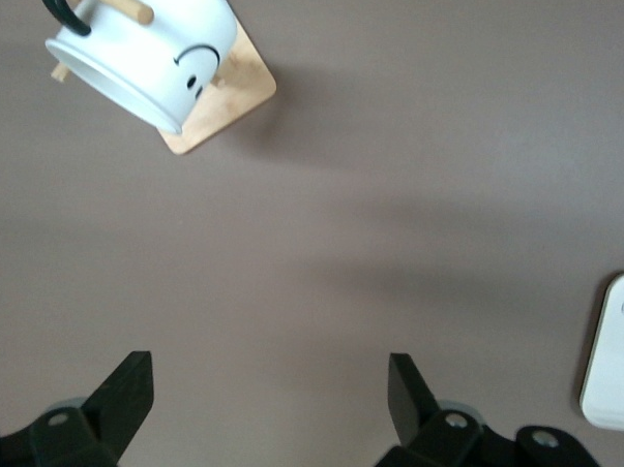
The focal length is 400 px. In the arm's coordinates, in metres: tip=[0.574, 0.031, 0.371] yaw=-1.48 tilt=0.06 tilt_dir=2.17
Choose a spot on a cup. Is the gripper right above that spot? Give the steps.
Cup: at (153, 68)
Spot straight below the gripper: (302, 237)
Error right in the image: about -0.075 m
Error up in the image: about 0.145 m
Image right, in the arm's axes = (cos(yaw), sin(yaw)) = (cos(-1.48), sin(-1.48)) = (0.091, -0.996)
Image up, in the arm's axes = (-sin(yaw), cos(yaw)) = (0.996, 0.091)
Move = error right * image right + error up * image up = -0.075 * (0.091, -0.996) + 0.145 * (0.996, 0.091) = (0.138, 0.088) m
Goal = tip + move = (0.574, 0.031) + (0.138, 0.088) = (0.712, 0.119) m
Length of the move = sqrt(0.138^2 + 0.088^2) = 0.164 m
Lined up (within 0.02 m)? 0.164 >= 0.02, so no
